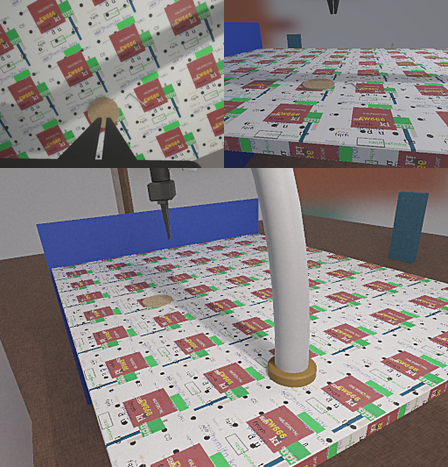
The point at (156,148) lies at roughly 37 cm from the camera.
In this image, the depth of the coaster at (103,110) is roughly 36 cm.
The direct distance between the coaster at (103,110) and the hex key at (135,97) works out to 9 cm.
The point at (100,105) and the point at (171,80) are 20 cm apart.
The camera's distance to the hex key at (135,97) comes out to 35 cm.
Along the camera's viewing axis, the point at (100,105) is 35 cm out.
